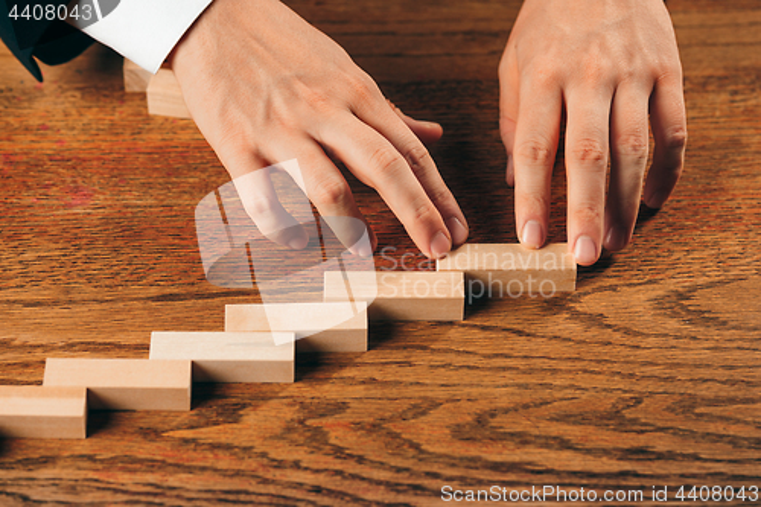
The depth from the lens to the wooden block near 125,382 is 0.388 meters.
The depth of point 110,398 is 0.391 meters.
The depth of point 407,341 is 0.424 meters.
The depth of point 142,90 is 0.551 meters.
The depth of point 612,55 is 0.481 meters.
